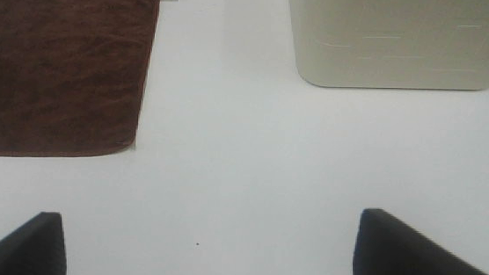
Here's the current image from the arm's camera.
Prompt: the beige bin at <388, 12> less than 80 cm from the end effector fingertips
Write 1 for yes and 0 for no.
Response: 1

